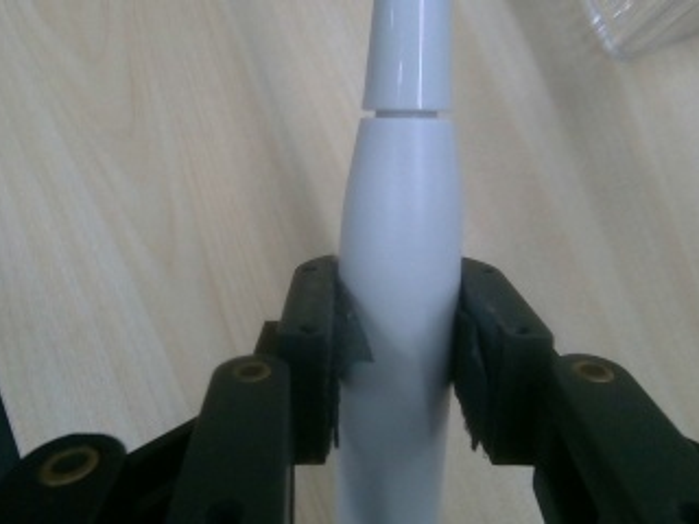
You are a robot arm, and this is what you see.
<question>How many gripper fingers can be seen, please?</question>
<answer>Two</answer>
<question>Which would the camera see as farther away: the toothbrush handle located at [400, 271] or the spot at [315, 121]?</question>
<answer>The spot at [315, 121] sits farther back.</answer>
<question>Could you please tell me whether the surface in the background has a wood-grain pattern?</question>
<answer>Yes, it does</answer>
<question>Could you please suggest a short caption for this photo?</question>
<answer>Gripper holding a white object</answer>
